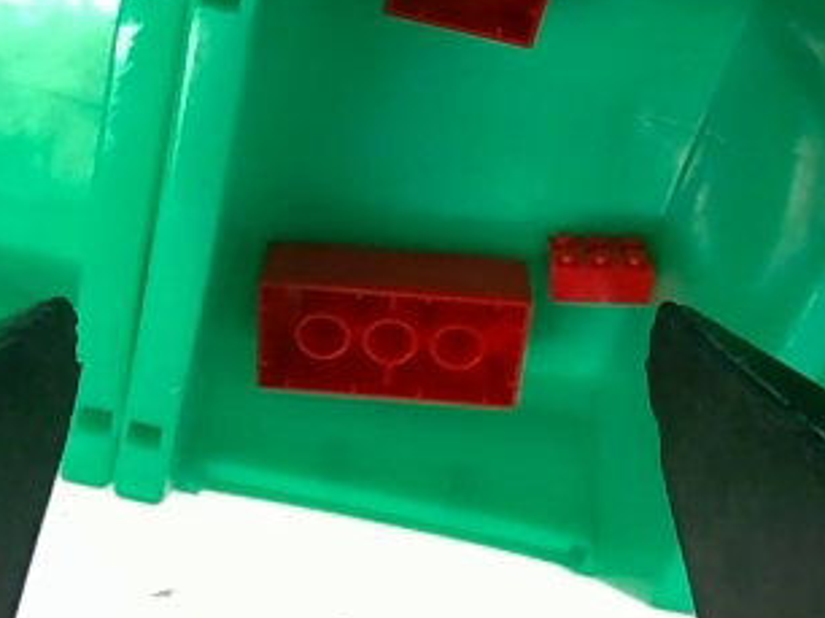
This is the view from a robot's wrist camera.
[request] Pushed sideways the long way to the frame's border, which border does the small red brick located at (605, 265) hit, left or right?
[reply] Left.
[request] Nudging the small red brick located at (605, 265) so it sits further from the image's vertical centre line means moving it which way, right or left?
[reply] Right.
